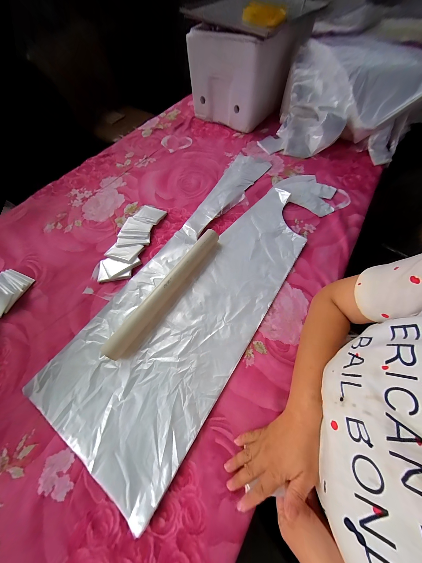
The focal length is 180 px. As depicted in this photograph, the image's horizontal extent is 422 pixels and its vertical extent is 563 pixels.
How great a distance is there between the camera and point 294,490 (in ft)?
0.73

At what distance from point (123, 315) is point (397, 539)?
17.36 inches

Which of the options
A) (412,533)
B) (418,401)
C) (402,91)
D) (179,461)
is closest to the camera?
(412,533)

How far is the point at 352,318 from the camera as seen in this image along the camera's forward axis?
11.50 inches

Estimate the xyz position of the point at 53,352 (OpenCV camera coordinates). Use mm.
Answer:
(-324, 146, 369)

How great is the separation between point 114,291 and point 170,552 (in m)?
0.43

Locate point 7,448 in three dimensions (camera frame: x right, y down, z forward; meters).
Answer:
(-0.343, 0.282, 0.303)

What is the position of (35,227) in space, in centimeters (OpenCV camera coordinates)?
(-50.6, -15.5, 51.9)

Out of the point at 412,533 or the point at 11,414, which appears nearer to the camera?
the point at 412,533

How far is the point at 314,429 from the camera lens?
24.1cm

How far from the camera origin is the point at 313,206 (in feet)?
1.75

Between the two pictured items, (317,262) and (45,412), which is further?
(317,262)

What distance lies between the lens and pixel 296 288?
42.1 centimetres

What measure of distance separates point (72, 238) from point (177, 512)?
0.62 m

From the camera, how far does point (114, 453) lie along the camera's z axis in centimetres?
29.3

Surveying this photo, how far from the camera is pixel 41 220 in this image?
0.53 m

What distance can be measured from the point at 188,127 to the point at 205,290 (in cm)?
71.6

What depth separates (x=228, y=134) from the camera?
717 millimetres

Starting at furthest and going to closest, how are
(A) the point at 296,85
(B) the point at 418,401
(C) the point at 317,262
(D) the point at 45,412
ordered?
(A) the point at 296,85 > (C) the point at 317,262 > (D) the point at 45,412 > (B) the point at 418,401

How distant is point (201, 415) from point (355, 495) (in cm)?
21.7

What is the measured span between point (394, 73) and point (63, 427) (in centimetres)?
121.4

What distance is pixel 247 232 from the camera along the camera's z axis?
19.37 inches

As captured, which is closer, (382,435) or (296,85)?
(382,435)
